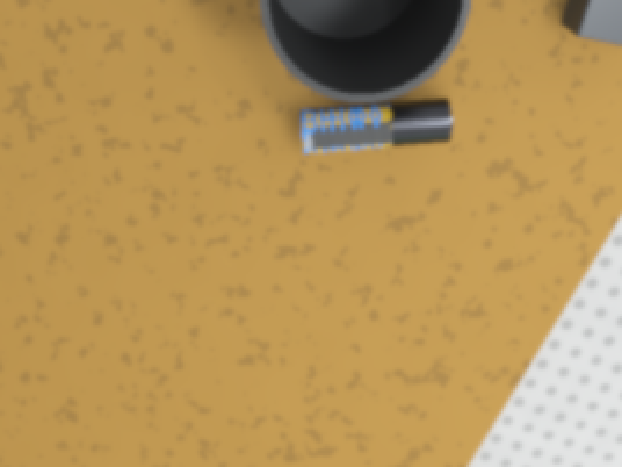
Q1. What's the distance from my viewpoint to the battery at <377, 124>? Use centimetres.
A1. 46.9 cm.

Q2. What's the distance from my viewpoint to the cube at <611, 3>? Use centimetres.
A2. 44.3 cm.

Q3. What's the distance from my viewpoint to the point at <446, 177>? Use centimetres.
A3. 50.2 cm.

Q4. What's the distance from my viewpoint to the point at <586, 403>? Use centimetres.
A4. 154.8 cm.

Q5. What's the distance from my viewpoint to the point at <230, 410>? Use centimetres.
A5. 55.0 cm.

